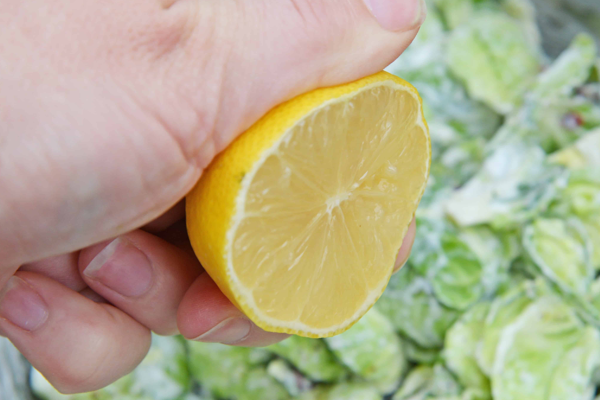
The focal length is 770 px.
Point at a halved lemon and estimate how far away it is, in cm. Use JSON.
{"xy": [314, 204], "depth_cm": 15.8}
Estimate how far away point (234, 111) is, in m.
0.143
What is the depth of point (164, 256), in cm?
19.0
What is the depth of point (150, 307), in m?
0.193
